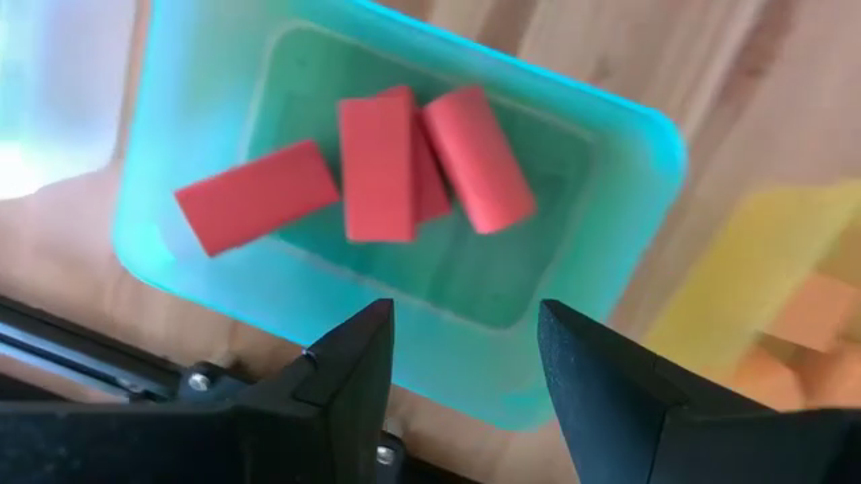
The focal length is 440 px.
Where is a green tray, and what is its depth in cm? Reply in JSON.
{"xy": [619, 175], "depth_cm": 18.9}
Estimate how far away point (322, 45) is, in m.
0.206
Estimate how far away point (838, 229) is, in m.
0.140
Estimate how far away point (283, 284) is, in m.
0.206
